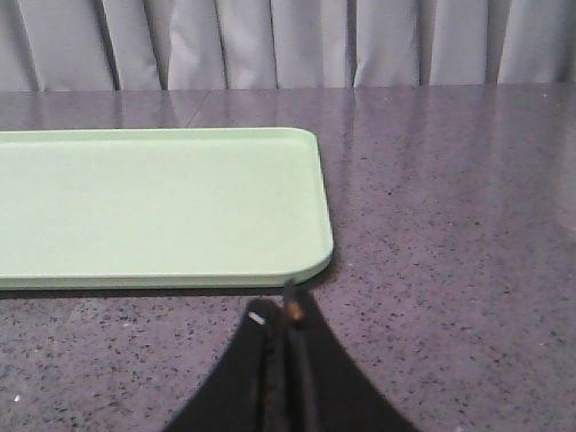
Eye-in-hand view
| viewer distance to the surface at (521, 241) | 35 cm |
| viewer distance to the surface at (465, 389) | 24 cm |
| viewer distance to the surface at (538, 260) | 33 cm |
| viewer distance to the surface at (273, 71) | 74 cm |
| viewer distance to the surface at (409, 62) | 72 cm |
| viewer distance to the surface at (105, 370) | 25 cm |
